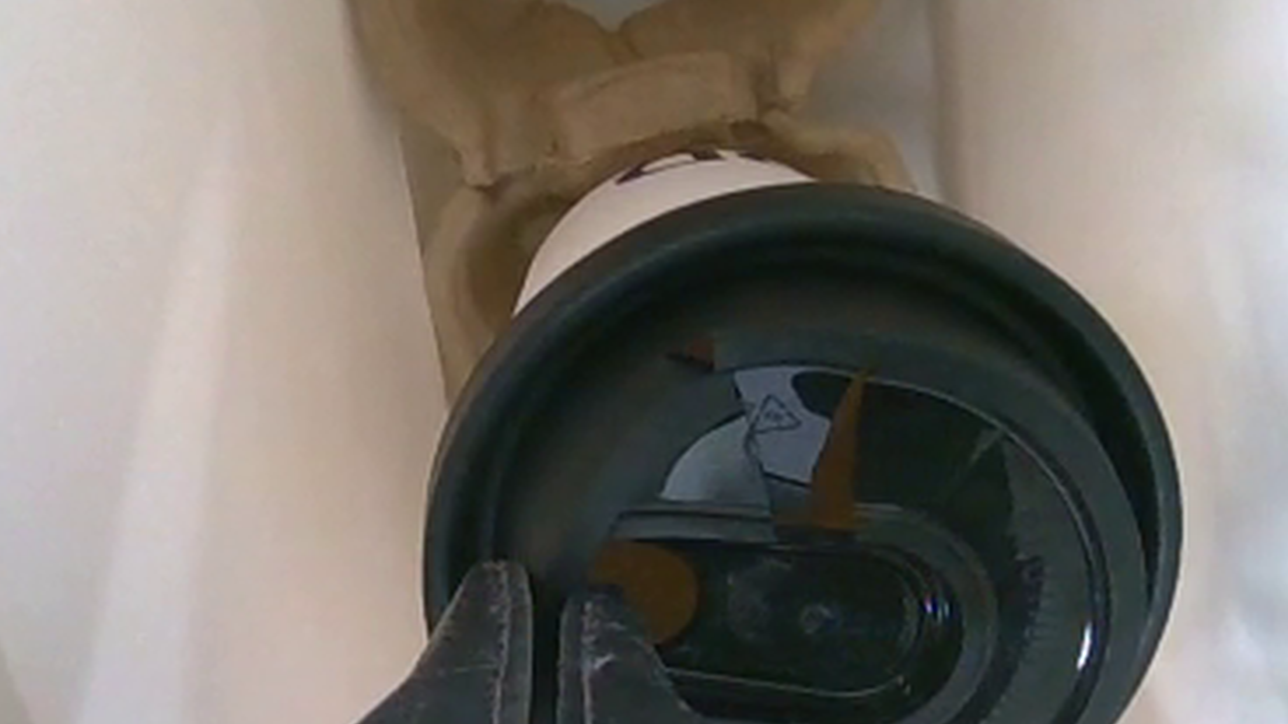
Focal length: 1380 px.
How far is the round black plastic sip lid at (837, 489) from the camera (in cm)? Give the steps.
Actual span ~ 7.9 cm
Edge pixels: (514, 322), (1154, 653)
Apparent span = sqrt((1154 - 514)**2 + (653 - 322)**2) = 721 px
Depth = focal length * actual span / apparent span = 1380 * 7.9 / 721 = 15.1 cm
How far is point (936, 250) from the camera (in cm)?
14.6
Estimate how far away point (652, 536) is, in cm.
14.5
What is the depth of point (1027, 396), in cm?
14.1
